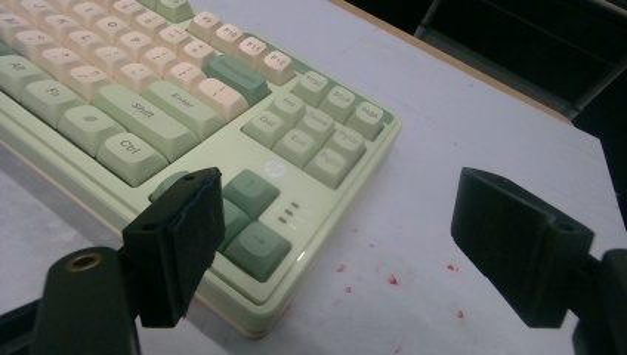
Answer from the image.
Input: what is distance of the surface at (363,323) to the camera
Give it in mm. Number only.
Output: 143
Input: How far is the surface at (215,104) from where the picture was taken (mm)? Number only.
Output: 166
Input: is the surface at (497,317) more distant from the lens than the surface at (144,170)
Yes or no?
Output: Yes.
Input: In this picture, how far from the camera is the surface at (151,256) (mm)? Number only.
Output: 62
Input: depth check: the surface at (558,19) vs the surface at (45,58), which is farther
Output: surface at (558,19)
